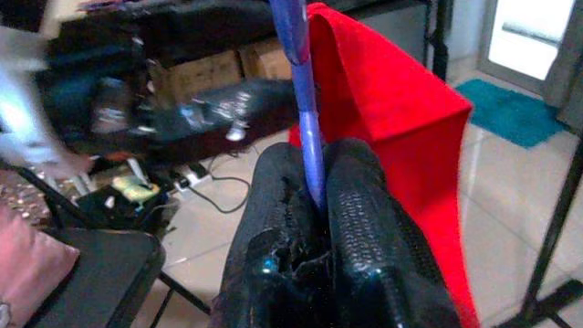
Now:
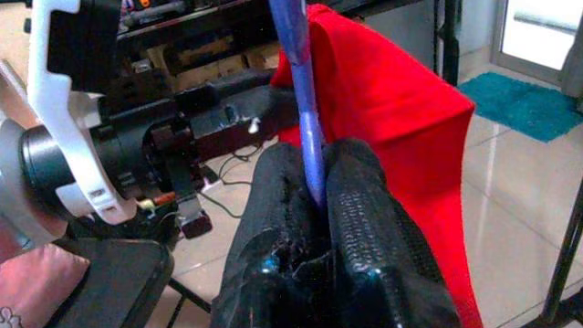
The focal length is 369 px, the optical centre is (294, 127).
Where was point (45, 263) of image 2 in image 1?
[35, 251]
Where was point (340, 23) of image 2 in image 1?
moved
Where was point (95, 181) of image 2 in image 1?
moved
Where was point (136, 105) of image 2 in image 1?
moved
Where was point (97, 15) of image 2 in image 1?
moved
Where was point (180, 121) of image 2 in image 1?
moved
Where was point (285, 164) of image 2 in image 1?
on the gripper
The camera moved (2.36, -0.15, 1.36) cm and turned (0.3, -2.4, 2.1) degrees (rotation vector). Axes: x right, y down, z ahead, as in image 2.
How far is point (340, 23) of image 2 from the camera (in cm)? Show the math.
Same point in image 1: it moved, so can't triangulate
Depth by eye ≈ 15.5 cm
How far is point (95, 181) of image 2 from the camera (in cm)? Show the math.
Same point in image 1: it moved, so can't triangulate
Depth by eye ≈ 15.6 cm
